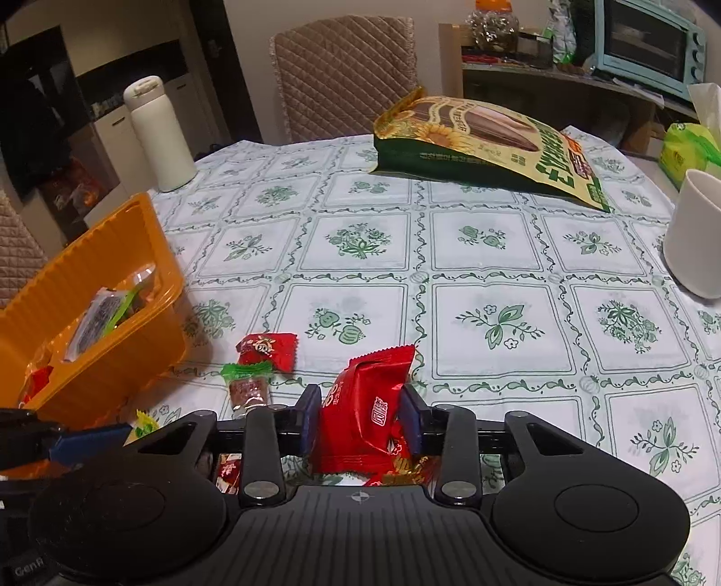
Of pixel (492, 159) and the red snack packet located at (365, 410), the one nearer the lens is the red snack packet located at (365, 410).
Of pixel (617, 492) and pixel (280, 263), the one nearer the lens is pixel (617, 492).
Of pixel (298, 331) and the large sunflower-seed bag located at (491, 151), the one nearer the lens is pixel (298, 331).
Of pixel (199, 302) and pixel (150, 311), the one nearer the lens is pixel (150, 311).
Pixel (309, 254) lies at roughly 26.5 centimetres from the camera.
